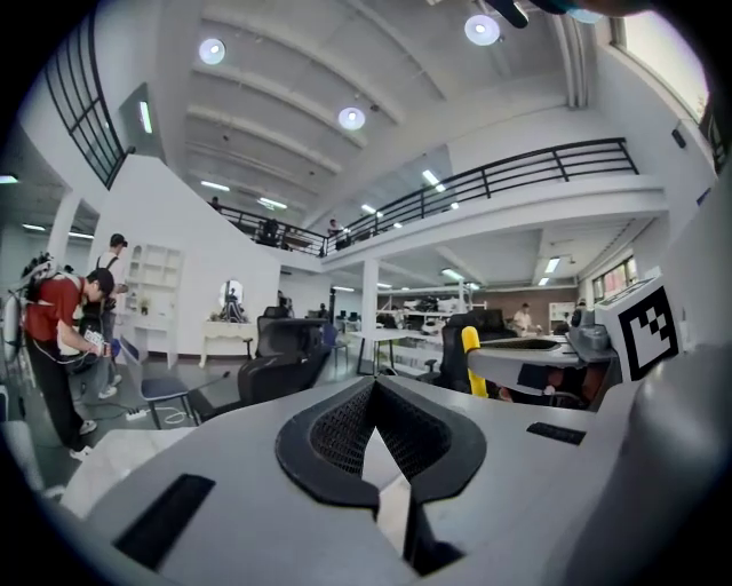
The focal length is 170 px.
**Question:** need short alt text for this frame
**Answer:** Fisheye gripper view of a two-level workspace

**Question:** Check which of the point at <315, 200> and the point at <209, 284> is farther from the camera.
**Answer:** point at <315, 200>

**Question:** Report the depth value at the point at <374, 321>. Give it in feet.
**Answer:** 12.8

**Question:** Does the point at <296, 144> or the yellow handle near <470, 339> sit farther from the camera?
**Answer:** point at <296, 144>

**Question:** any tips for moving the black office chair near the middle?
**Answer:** Hold the backrest and push it slowly.

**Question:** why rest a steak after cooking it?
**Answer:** So the juices redistribute

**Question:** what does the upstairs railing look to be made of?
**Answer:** It looks like black-painted metal.

